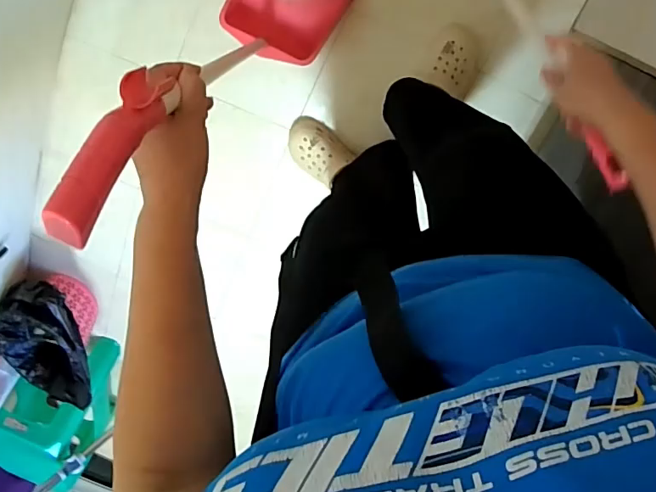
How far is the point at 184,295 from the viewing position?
1.151ft

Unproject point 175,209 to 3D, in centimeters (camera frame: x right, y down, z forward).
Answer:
(-10.5, -2.3, 34.6)

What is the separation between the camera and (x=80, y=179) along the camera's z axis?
0.243 metres

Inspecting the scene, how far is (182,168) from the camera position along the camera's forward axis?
1.149 ft

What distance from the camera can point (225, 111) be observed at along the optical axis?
115.8 centimetres

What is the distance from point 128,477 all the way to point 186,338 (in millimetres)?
104

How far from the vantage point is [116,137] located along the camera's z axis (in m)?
0.267

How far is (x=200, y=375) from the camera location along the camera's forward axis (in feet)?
1.122

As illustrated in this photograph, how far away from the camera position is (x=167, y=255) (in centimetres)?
34.1

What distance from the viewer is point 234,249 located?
1274 mm

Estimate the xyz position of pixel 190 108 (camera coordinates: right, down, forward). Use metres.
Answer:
(-0.101, -0.098, 0.363)

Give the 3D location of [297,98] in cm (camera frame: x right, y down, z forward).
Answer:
(-6.7, -31.5, 108.7)

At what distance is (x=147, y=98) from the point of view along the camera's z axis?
0.932 ft

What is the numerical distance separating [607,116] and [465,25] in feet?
2.141
